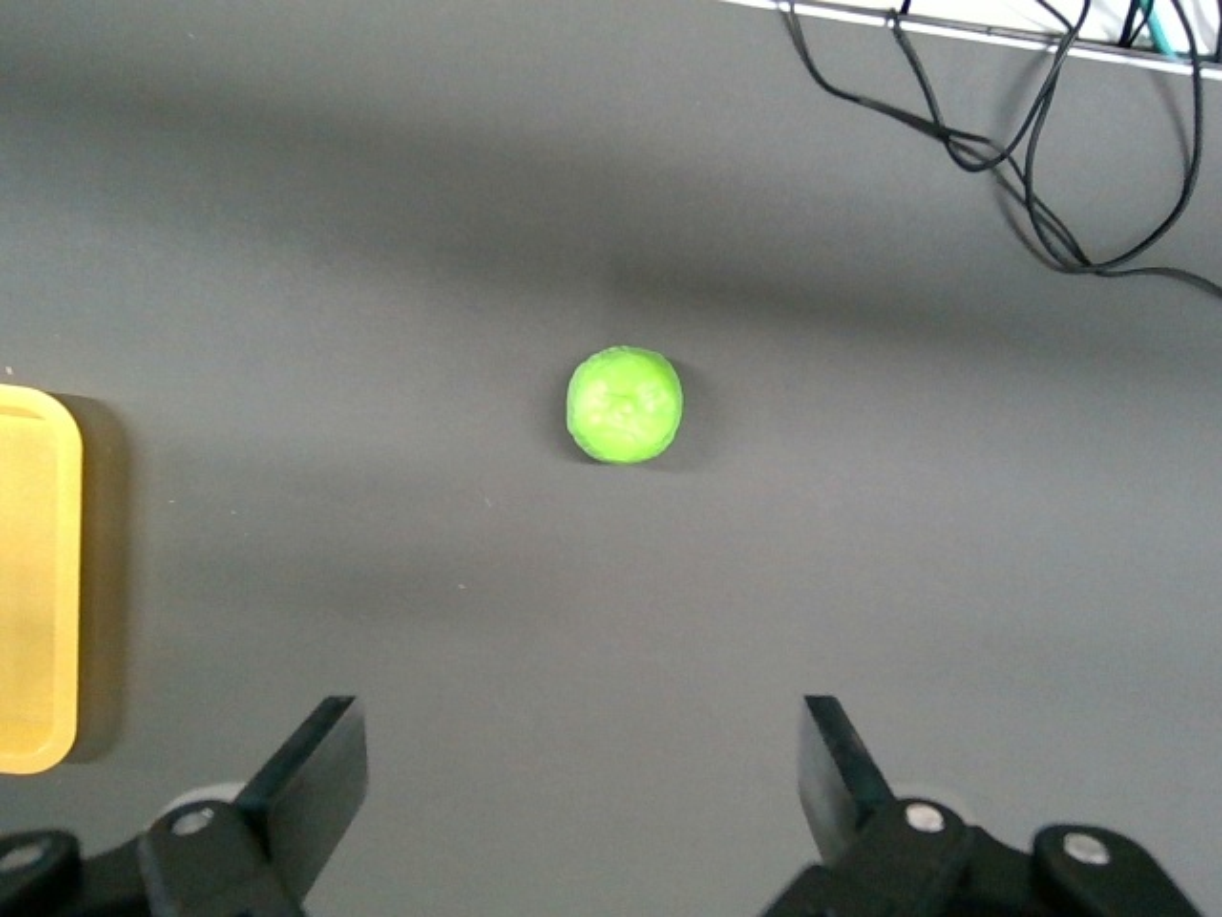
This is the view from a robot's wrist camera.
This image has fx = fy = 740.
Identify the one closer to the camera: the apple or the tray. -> apple
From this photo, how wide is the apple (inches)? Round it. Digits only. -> 3
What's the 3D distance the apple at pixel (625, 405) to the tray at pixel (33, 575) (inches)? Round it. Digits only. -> 17
